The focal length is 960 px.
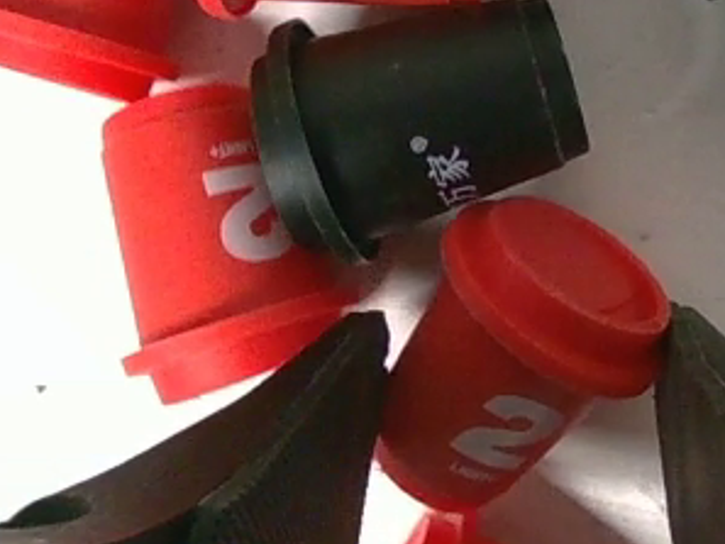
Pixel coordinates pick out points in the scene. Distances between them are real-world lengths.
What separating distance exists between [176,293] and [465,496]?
5.1cm

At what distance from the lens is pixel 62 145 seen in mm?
179

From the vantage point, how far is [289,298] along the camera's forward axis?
0.463ft

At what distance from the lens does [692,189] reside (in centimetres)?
14.2

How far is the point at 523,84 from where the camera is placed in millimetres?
124

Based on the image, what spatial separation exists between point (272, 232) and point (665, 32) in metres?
0.066

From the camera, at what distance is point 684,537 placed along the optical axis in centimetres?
11.6

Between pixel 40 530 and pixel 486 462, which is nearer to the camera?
pixel 40 530

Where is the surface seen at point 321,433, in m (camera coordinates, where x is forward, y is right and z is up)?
(0.109, -0.004, -0.018)

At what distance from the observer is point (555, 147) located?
0.415 feet

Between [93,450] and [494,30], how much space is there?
114mm

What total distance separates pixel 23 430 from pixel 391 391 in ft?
0.288

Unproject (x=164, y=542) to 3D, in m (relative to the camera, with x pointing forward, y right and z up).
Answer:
(0.069, -0.013, -0.018)

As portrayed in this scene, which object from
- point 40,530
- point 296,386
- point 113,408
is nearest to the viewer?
point 40,530

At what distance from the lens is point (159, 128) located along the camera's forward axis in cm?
14.6

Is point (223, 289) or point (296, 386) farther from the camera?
point (223, 289)

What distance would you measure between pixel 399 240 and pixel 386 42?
0.133 ft

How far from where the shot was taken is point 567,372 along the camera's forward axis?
0.121 meters

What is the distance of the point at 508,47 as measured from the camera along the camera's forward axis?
0.411 ft

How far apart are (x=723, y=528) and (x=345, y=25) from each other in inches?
3.90

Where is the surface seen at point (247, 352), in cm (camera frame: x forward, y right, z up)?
(14.0, -1.6, -1.1)

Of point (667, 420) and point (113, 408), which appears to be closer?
point (667, 420)

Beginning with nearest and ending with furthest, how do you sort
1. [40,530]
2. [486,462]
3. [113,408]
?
[40,530] < [486,462] < [113,408]
